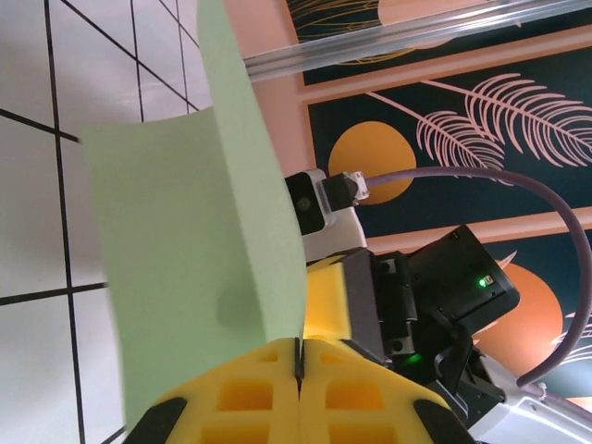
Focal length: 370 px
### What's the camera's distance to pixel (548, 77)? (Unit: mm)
717 millimetres

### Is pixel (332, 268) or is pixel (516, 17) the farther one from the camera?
Pixel (516, 17)

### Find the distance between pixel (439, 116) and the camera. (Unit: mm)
756 millimetres

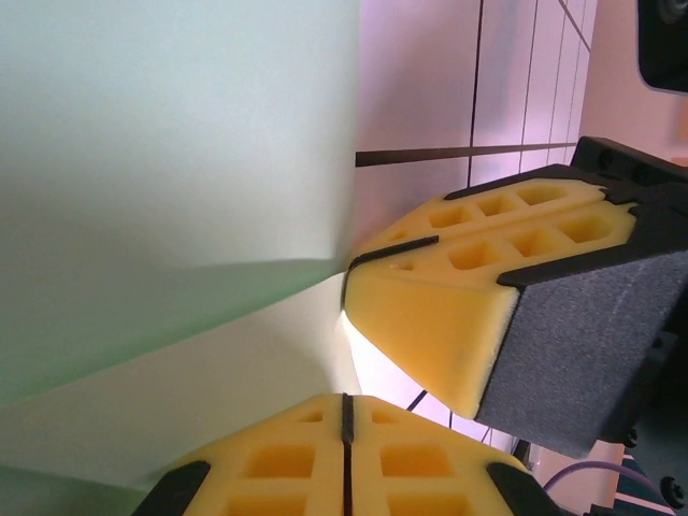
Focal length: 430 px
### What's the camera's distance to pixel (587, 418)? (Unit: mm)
96 millimetres

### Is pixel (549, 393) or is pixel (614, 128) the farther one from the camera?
Pixel (614, 128)

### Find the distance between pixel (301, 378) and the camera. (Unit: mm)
104 millimetres

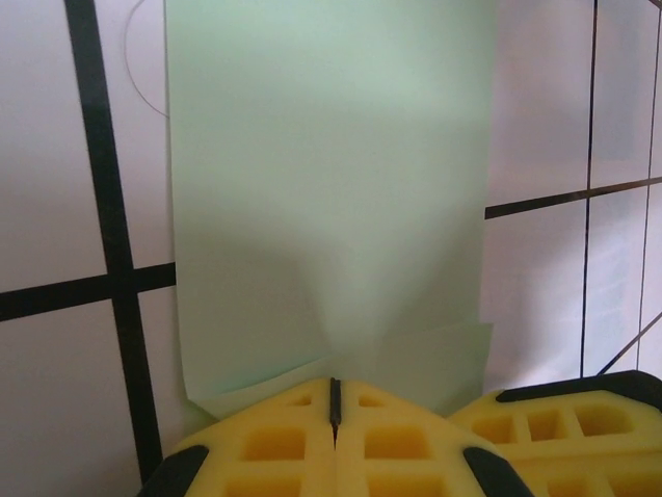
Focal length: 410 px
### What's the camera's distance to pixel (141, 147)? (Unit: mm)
66 millimetres

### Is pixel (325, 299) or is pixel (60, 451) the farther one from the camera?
Pixel (325, 299)

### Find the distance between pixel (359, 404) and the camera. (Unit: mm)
80 millimetres

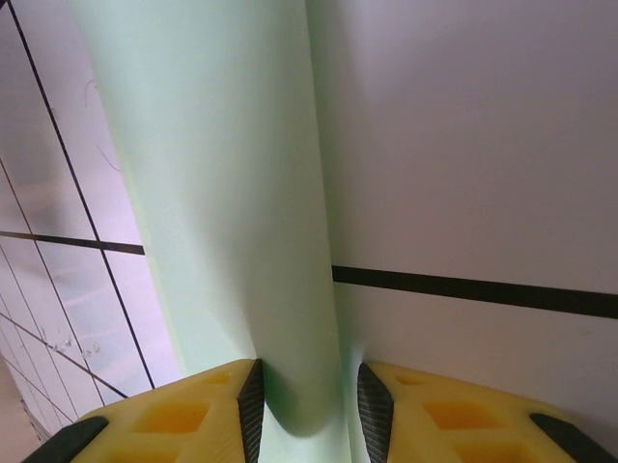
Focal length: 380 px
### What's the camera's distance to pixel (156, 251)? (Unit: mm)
134 millimetres

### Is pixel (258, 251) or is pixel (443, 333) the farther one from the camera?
Pixel (258, 251)

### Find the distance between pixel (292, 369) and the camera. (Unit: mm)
100 millimetres

